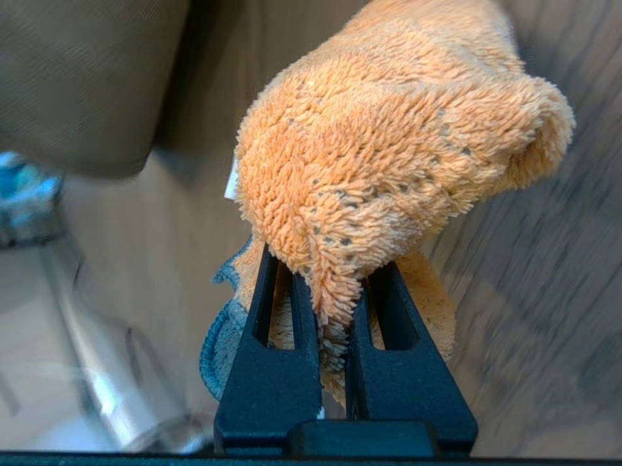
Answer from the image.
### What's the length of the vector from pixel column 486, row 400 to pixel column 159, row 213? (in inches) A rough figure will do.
Somewhere around 21 inches.

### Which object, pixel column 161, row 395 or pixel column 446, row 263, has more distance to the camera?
Pixel column 161, row 395, by depth.

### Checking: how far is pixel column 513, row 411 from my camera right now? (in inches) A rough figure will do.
Depth: 12 inches.

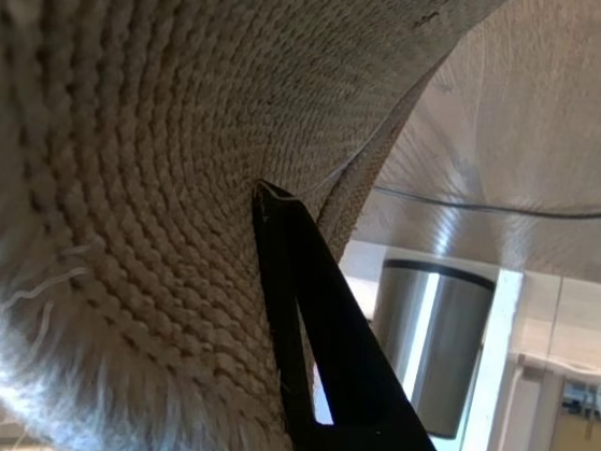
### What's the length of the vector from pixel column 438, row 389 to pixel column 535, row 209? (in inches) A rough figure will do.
Somewhere around 24 inches.

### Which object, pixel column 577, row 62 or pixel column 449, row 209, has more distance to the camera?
Pixel column 449, row 209, by depth.

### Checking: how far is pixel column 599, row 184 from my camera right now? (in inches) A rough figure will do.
Depth: 32 inches.

